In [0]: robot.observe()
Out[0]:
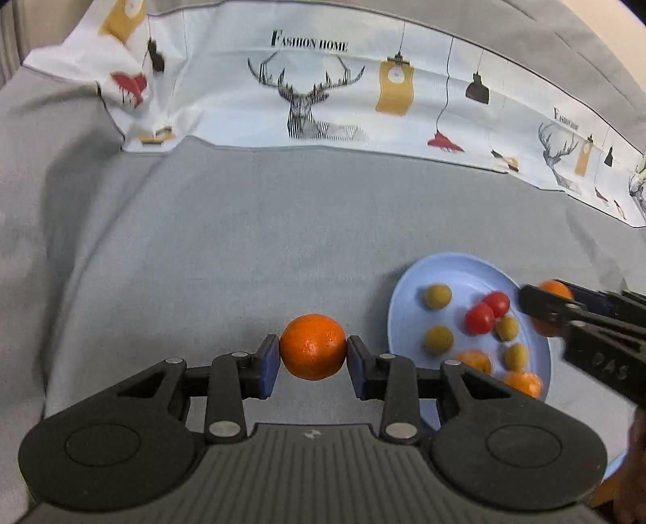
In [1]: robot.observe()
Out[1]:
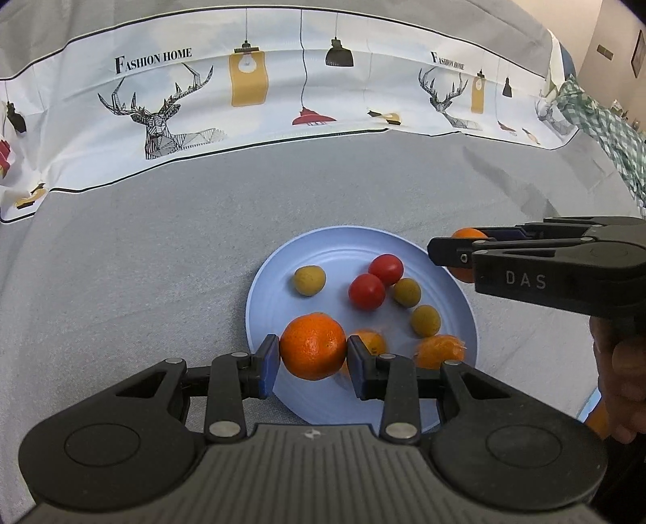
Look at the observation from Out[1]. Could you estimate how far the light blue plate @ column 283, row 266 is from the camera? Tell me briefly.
10.5 inches, roughly.
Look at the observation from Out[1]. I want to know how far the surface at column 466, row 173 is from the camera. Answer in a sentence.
The camera is 17.5 inches from the surface at column 466, row 173.
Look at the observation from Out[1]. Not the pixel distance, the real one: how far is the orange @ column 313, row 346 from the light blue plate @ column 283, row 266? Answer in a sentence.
They're about 5.3 inches apart.
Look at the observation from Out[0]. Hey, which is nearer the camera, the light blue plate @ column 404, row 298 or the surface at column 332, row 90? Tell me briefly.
the light blue plate @ column 404, row 298
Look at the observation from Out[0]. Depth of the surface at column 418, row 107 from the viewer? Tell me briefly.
Around 18.2 inches.
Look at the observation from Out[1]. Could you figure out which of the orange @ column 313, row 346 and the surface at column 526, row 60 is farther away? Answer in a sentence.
The surface at column 526, row 60 is deeper.
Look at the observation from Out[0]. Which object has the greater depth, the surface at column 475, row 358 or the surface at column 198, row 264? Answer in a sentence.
My answer is the surface at column 198, row 264.
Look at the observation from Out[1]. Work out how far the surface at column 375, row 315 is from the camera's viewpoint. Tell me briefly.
Somewhere near 10.4 inches.
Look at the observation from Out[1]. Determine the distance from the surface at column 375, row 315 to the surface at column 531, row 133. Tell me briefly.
Straight line: 37.6 inches.
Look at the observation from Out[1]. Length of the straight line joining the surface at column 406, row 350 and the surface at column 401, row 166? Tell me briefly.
Somewhere around 11.3 inches.
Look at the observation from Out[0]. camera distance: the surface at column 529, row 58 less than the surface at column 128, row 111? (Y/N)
N
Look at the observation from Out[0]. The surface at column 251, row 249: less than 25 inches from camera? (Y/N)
Y
